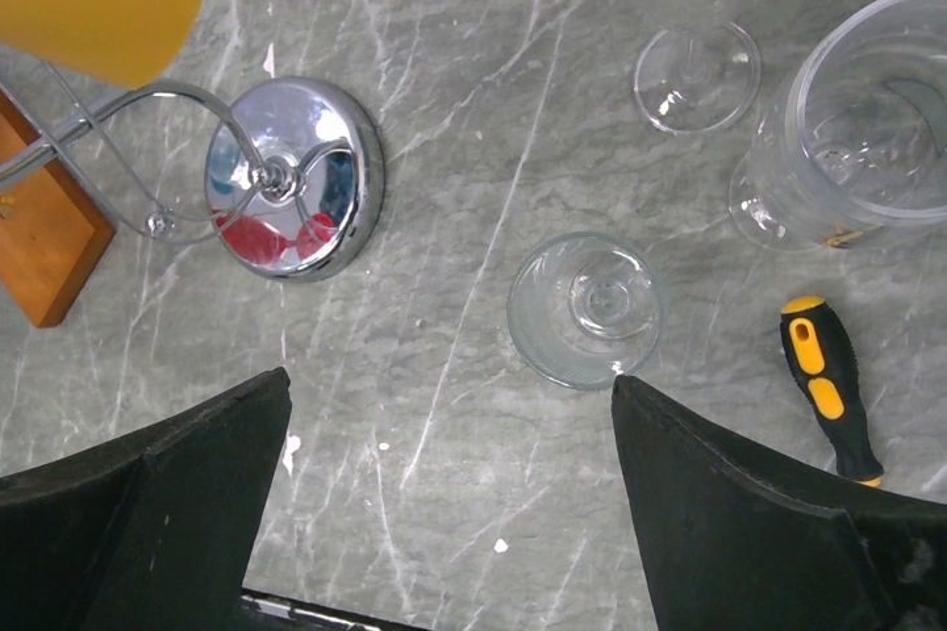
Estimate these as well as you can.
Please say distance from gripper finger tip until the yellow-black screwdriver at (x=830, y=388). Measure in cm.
23.6

